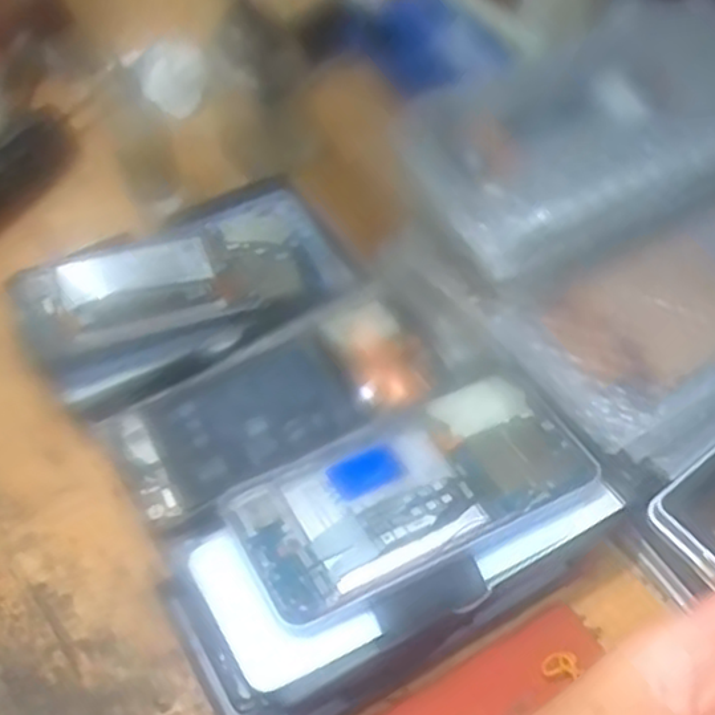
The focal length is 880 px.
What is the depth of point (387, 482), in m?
0.387
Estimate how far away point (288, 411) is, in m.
0.429
